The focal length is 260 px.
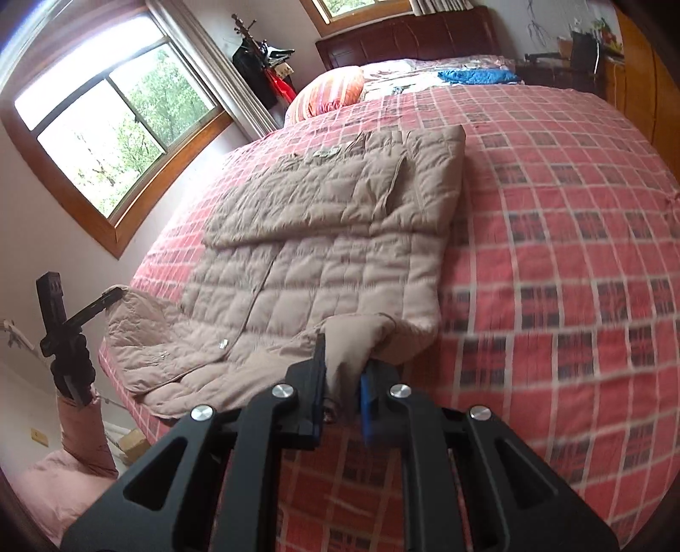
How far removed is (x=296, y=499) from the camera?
0.643ft

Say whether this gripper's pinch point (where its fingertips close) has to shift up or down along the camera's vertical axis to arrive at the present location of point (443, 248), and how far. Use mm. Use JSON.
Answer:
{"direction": "up", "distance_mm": 72}

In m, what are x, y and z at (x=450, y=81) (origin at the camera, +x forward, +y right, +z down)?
(1.164, 0.673, -1.229)

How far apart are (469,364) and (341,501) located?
0.18 m

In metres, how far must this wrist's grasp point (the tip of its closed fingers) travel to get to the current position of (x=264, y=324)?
0.21

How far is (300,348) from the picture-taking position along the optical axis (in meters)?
0.19

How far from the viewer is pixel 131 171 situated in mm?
1287

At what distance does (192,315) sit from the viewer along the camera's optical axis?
15.39 inches

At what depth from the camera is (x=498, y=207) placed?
27.7 cm

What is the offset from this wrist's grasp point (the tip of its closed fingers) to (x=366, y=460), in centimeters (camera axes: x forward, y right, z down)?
(6.9, 2.2, 12.9)

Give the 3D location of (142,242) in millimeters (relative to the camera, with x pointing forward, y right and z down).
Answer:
(1326, -1299, -246)

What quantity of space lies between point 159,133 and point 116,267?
1067mm

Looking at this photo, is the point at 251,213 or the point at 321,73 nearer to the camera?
the point at 251,213

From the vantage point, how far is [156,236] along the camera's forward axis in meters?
1.41

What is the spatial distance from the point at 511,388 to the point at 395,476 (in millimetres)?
127

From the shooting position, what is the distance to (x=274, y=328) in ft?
0.99

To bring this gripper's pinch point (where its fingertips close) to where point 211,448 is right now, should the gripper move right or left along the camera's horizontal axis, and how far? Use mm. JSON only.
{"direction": "left", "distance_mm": 37}

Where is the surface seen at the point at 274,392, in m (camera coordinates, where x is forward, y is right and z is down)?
(0.075, -0.021, 0.035)

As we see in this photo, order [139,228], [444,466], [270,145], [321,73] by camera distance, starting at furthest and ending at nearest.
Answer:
[321,73]
[139,228]
[270,145]
[444,466]

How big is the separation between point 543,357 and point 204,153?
2.21 m

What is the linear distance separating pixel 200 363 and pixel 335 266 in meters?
0.21

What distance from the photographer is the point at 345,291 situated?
286 mm

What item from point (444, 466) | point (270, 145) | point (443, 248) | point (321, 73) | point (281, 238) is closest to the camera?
point (444, 466)

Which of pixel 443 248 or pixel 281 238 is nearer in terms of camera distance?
pixel 443 248

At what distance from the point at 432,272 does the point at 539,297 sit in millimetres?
118

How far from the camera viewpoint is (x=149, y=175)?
4.410ft

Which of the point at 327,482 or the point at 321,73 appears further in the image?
the point at 321,73
